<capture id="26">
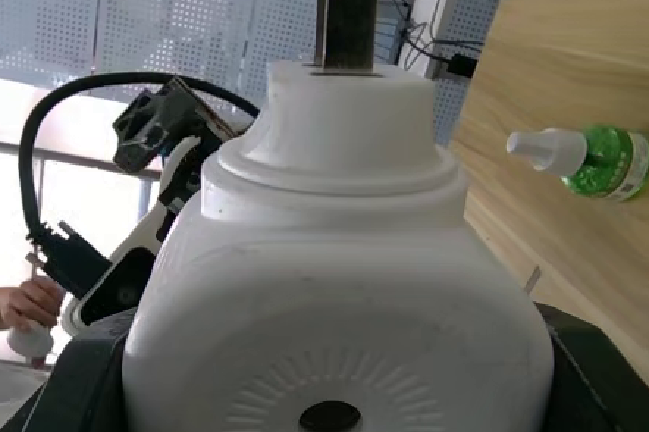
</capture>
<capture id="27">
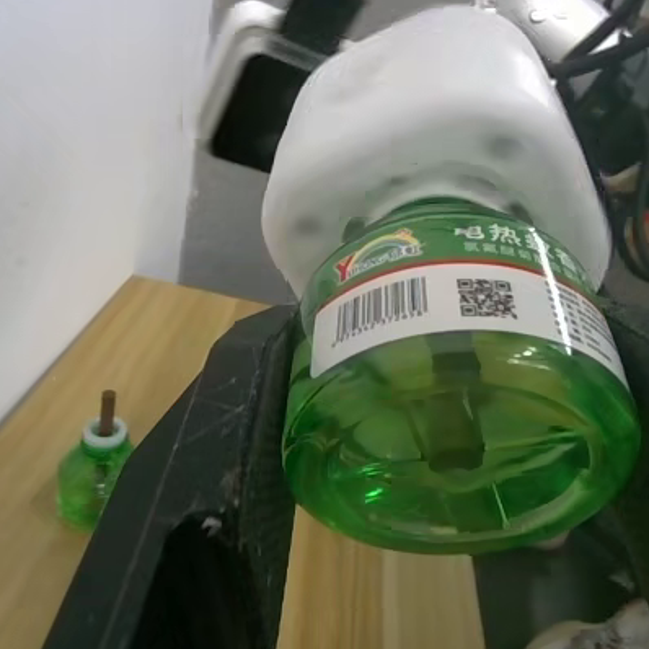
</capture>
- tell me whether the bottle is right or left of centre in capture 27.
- Right
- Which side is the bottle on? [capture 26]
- Right
